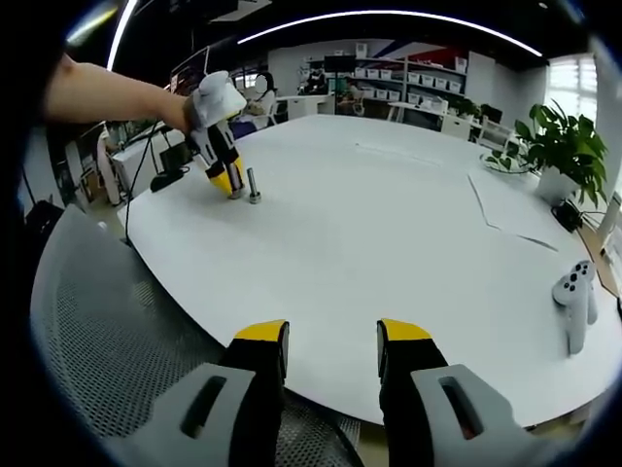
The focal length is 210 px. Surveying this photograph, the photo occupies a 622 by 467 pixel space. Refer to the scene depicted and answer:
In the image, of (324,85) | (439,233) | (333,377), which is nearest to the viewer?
(333,377)

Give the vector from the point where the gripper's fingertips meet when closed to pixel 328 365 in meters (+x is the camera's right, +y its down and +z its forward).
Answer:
(-0.009, 0.054, 0.015)

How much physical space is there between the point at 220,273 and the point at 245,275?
0.03 metres

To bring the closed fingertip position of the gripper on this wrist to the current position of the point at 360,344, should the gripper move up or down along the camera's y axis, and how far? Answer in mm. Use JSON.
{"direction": "down", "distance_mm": 42}

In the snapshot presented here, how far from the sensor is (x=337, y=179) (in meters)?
0.39

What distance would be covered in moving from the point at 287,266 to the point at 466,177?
1.617 ft

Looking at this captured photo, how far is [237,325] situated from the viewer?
16.9 centimetres

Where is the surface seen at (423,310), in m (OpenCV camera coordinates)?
(0.098, 0.079, 0.177)

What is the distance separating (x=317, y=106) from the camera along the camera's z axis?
3535 millimetres

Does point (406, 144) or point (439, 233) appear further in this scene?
point (406, 144)

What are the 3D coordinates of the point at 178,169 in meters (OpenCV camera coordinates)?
(-0.429, -0.181, 0.468)

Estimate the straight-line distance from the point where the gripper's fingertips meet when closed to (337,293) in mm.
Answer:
72

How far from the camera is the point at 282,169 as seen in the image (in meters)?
0.44

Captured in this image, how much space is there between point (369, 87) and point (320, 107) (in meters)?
1.91

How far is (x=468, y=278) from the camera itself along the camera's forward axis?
0.20 metres

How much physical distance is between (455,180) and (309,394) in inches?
19.68

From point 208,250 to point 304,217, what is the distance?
147 mm

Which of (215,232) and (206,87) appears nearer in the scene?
(206,87)

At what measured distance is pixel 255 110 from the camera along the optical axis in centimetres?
219.6

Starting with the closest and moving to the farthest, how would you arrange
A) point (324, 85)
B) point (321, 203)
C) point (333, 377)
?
point (333, 377) < point (321, 203) < point (324, 85)

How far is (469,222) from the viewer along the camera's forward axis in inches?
11.24

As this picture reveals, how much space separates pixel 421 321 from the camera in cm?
16.8

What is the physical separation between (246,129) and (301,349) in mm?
2331

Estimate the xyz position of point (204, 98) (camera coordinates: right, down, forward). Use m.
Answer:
(-0.161, -0.177, 0.195)

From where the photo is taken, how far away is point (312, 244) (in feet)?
0.83

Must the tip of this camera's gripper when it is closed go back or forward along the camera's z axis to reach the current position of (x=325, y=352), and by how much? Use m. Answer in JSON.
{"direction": "forward", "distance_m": 0.024}

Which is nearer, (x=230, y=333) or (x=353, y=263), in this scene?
(x=230, y=333)
